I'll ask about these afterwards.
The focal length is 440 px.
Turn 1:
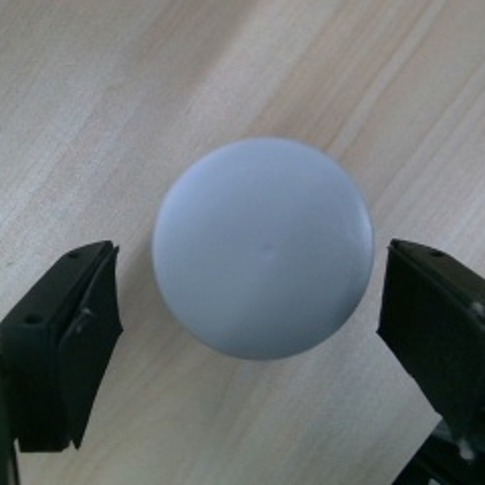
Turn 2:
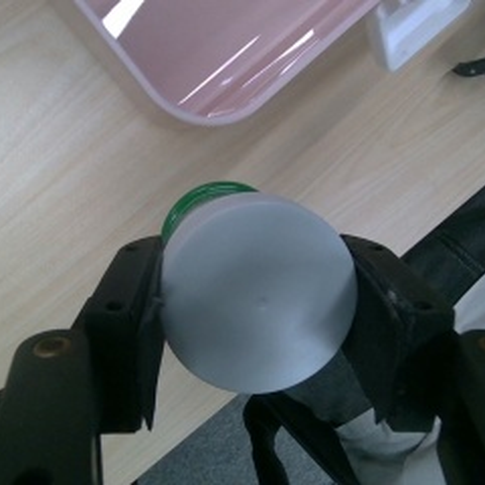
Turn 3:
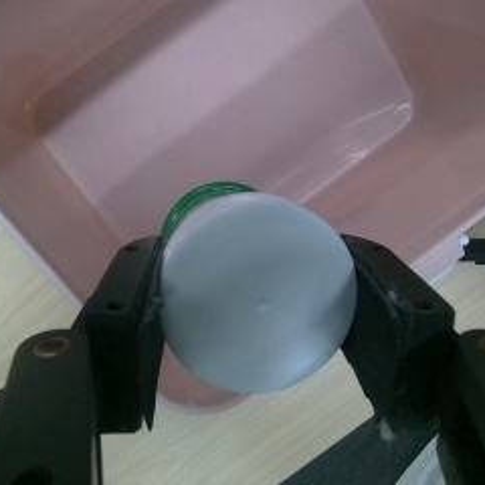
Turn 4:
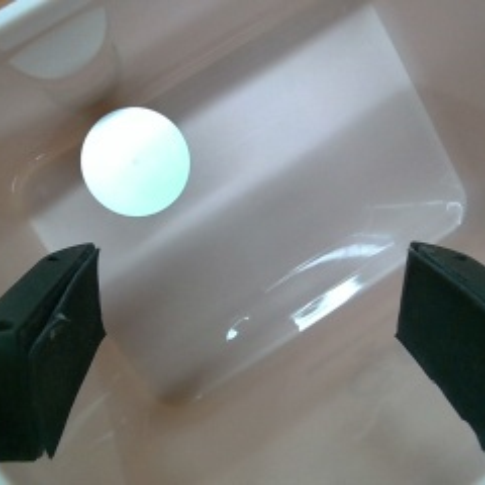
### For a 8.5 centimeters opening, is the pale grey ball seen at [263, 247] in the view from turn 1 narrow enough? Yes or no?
yes

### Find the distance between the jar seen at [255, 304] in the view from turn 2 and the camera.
8.9 centimeters

